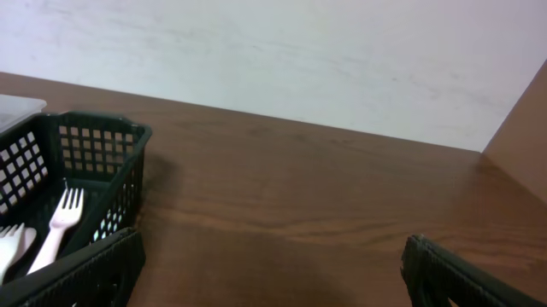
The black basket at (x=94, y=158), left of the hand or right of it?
left
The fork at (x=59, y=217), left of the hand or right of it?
left
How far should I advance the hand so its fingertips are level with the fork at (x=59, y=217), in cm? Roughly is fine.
15 cm
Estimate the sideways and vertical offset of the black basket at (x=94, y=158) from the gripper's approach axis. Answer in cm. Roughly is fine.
21 cm left and 7 cm down
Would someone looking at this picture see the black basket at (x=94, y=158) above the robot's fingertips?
yes
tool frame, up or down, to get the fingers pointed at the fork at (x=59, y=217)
down
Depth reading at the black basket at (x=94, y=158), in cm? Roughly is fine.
33 cm
